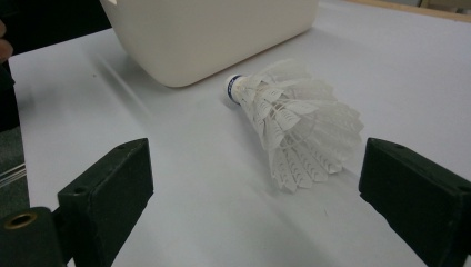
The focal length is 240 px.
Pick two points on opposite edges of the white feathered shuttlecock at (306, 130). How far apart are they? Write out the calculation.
Actual span ≈ 8.9 cm
Edge pixels: (271, 65), (330, 173)
Apparent span = √((330 − 271)² + (173 − 65)²) = 123 px
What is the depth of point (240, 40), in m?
0.268
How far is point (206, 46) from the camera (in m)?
0.245
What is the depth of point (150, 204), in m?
0.165
